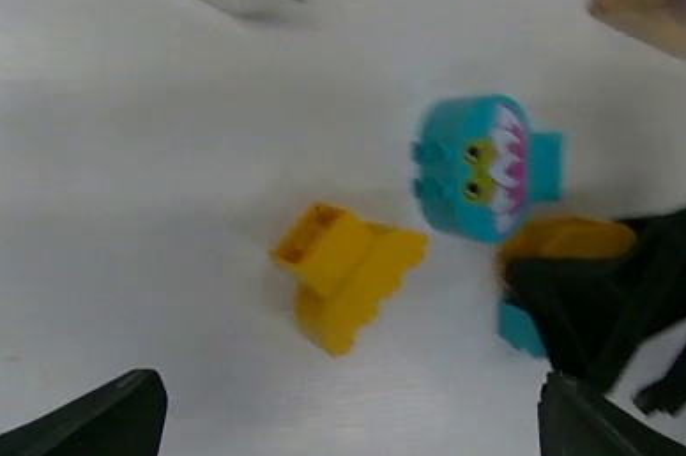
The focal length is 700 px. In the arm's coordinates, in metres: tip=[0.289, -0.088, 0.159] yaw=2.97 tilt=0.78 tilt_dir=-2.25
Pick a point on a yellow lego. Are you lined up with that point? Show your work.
Yellow lego: pixel (347, 260)
Spot straight below the gripper: (190, 280)
Offset right in the picture ≈ 0.056 m
Offset up in the picture ≈ 0.009 m
Picture right, in the arm's axes = (cos(yaw), sin(yaw)) = (cos(2.97), sin(2.97)) = (-0.985, 0.171)
Picture up, in the arm's axes = (-sin(yaw), cos(yaw)) = (-0.171, -0.985)
Move = offset right × picture right + offset up × picture up = 0.056 × (-0.985, 0.171) + 0.009 × (-0.171, -0.985) = (-0.057, 0.001) m
Goal = tip + move = (0.289, -0.088) + (-0.057, 0.001) = (0.232, -0.087) m
Length of the move = √((-0.057)² + 0.001²) = 0.057 m
Lined up (within 0.02 m)? 0.057 ≥ 0.02, so no
